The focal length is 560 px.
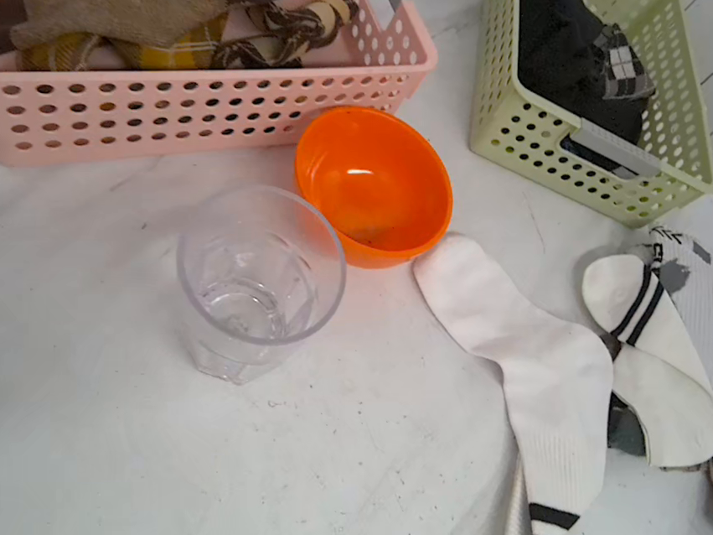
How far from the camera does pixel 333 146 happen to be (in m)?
0.393

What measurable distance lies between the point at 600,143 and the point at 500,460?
0.789 feet

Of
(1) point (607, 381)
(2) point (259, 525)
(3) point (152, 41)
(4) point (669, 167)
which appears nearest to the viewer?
(2) point (259, 525)

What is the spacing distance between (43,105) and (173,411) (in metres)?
0.170

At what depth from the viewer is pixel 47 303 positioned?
316mm

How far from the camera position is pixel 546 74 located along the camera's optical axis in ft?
1.631

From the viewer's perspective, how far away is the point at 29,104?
30.4 centimetres

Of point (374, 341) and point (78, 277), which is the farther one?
point (374, 341)

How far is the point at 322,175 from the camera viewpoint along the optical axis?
1.297 ft

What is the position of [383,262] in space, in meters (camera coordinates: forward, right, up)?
(0.354, 0.018, 0.003)

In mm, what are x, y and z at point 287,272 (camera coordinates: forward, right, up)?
(335, -40, -3)

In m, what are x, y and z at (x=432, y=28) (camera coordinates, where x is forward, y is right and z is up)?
(0.548, 0.076, 0.218)

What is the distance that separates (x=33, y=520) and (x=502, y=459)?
0.274 m

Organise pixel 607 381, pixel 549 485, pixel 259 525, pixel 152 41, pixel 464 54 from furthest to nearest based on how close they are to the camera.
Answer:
pixel 464 54, pixel 607 381, pixel 549 485, pixel 152 41, pixel 259 525

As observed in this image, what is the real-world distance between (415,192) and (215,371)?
18.0cm

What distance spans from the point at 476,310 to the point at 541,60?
22.3cm

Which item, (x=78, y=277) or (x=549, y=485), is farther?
(x=549, y=485)

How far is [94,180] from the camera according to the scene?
35.7 cm

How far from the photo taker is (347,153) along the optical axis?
1.318 ft

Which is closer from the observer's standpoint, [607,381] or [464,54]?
[607,381]

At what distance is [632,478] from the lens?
1.354ft

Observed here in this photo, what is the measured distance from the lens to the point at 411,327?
39.5 centimetres

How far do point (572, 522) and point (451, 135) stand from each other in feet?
0.984
